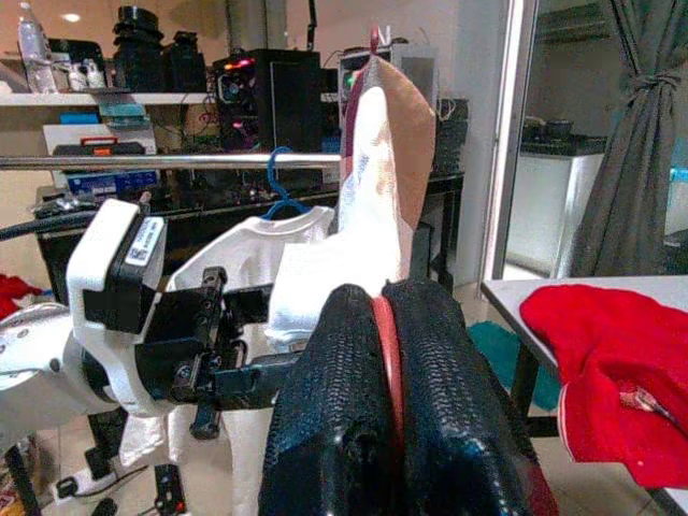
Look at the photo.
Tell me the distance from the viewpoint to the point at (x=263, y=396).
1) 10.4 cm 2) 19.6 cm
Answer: 2
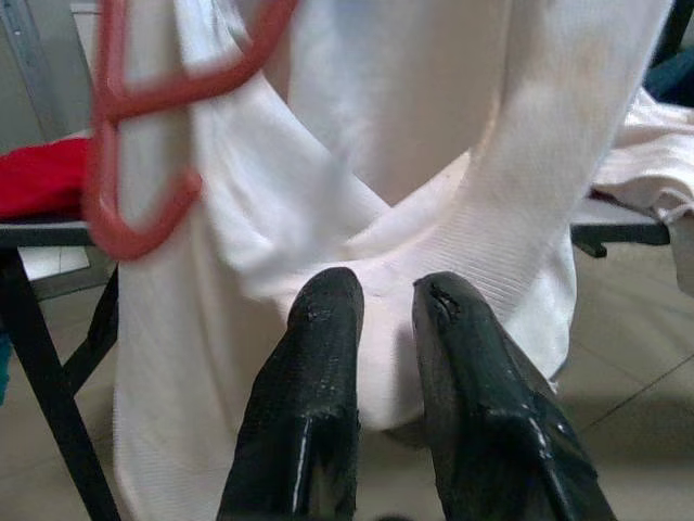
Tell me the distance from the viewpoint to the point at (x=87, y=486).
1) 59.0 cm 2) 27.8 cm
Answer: 1
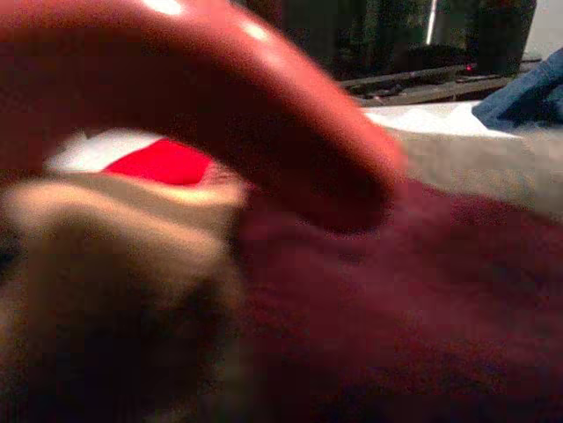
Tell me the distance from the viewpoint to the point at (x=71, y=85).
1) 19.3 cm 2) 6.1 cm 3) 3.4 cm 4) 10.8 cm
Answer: 2
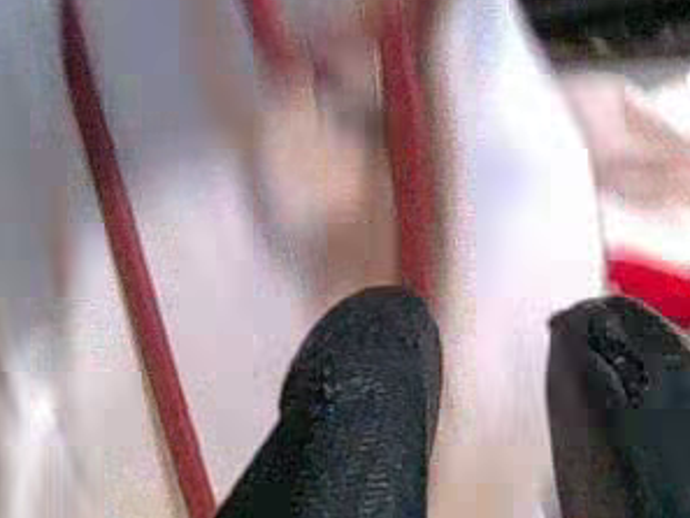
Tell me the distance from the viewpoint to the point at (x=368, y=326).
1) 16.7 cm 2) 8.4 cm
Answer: 2
